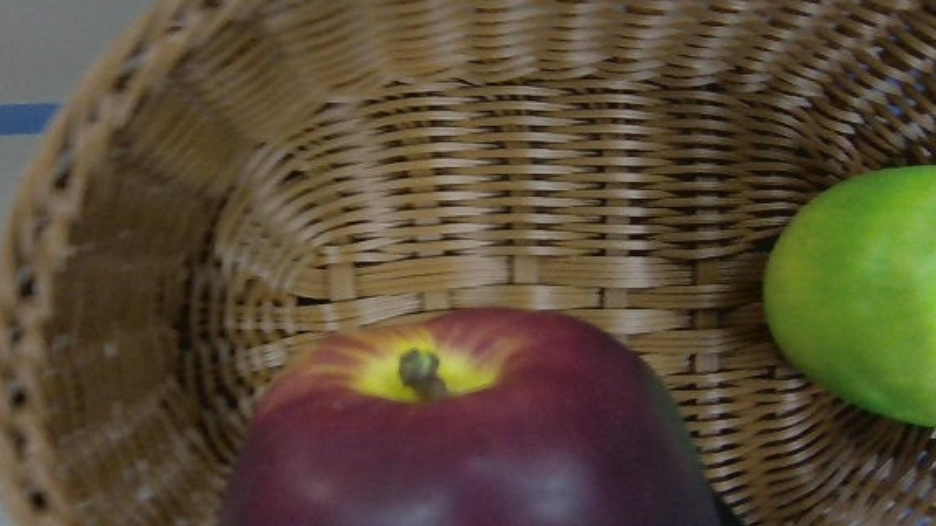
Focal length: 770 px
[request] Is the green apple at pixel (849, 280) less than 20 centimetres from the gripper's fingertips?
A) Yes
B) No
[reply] A
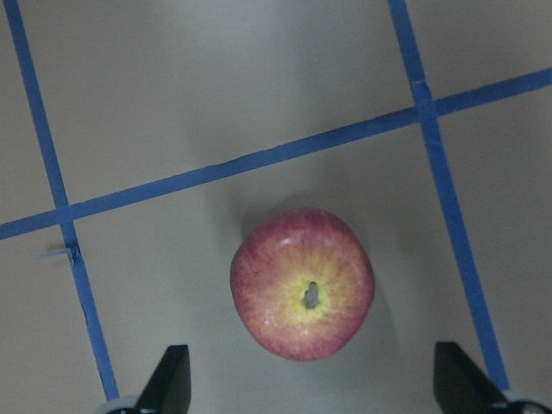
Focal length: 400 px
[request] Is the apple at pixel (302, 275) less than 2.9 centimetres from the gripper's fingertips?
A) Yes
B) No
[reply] B
